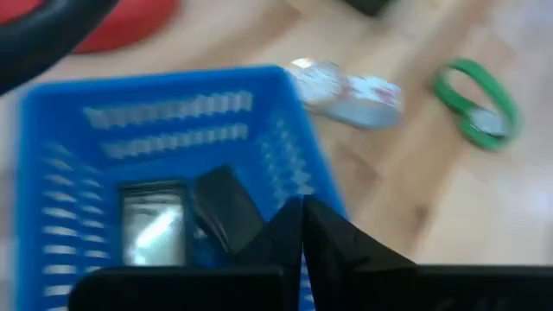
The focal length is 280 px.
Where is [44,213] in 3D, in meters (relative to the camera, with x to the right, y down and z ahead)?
(-0.082, 0.020, 0.097)

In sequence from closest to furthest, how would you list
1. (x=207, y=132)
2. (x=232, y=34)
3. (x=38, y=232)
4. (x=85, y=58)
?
(x=38, y=232) < (x=207, y=132) < (x=85, y=58) < (x=232, y=34)

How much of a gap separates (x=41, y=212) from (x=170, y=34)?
15.7cm

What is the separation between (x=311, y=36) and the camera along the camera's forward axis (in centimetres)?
24.3

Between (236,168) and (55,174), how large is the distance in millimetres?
89

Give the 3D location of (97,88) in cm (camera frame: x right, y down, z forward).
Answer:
(-7.4, -2.8, 11.3)

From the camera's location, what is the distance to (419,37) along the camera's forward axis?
0.281 meters

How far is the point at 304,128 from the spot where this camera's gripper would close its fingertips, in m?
0.037

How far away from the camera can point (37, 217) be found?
0.094 metres

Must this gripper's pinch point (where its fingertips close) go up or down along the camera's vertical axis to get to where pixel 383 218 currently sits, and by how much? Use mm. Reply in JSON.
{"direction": "down", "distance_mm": 21}

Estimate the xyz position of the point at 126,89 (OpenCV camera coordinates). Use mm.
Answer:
(-65, -29, 118)

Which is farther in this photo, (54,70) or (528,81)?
(528,81)

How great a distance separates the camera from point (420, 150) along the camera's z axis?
218 millimetres

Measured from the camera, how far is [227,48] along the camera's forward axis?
0.703 ft

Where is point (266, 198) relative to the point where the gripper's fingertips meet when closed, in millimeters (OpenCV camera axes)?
(-17, 5, 58)

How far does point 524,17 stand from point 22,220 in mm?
515

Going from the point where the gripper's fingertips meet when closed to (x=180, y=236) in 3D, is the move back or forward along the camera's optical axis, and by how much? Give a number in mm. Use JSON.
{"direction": "forward", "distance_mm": 29}

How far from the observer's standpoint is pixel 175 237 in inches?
5.45

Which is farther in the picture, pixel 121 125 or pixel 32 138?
pixel 121 125

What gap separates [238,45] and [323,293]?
0.195 m

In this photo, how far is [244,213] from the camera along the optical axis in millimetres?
123

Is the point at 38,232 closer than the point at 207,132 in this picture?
Yes

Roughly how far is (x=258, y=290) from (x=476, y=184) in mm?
242

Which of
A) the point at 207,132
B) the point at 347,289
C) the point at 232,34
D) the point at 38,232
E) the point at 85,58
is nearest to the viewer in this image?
the point at 347,289

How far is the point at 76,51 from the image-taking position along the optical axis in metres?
0.180

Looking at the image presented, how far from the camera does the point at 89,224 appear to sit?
0.125 meters

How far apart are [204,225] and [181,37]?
152 mm
